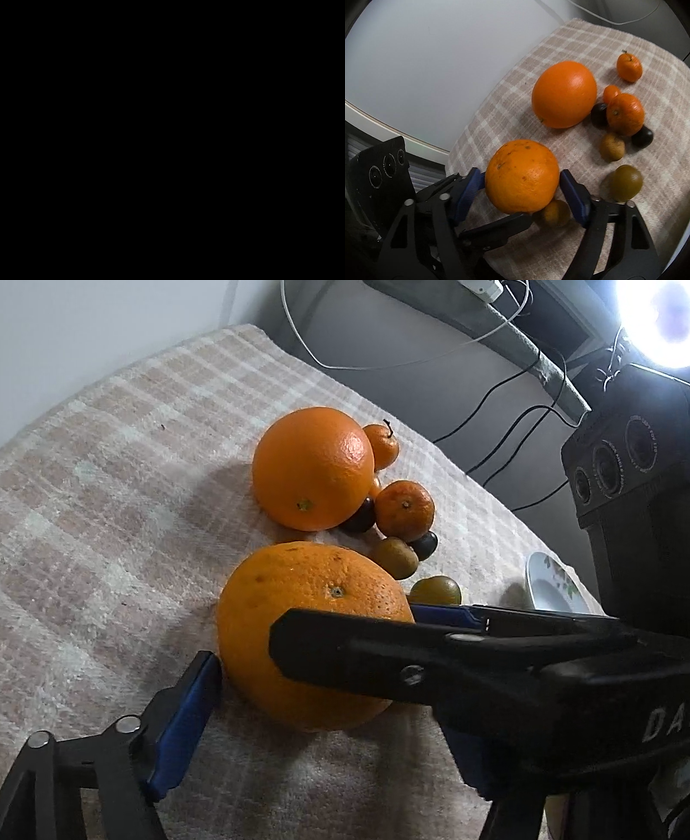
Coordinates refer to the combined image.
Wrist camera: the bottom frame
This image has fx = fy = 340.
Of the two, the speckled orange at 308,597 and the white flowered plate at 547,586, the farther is the white flowered plate.
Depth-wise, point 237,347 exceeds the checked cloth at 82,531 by 15.4 centimeters.
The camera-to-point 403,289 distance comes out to 35.5 centimeters.
